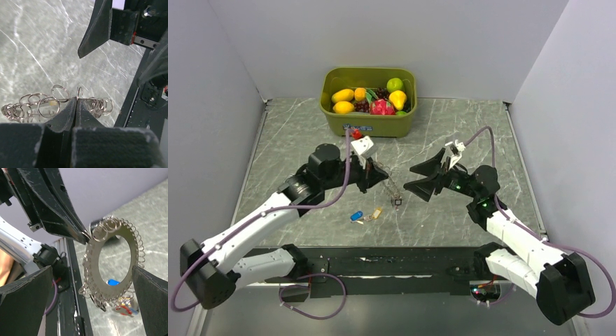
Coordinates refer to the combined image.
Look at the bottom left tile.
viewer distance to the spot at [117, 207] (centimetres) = 79.1
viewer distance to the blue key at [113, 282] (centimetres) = 43.4
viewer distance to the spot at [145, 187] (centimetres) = 75.1
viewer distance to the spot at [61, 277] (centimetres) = 58.3
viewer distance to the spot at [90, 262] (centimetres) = 19.4
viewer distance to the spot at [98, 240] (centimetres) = 19.6
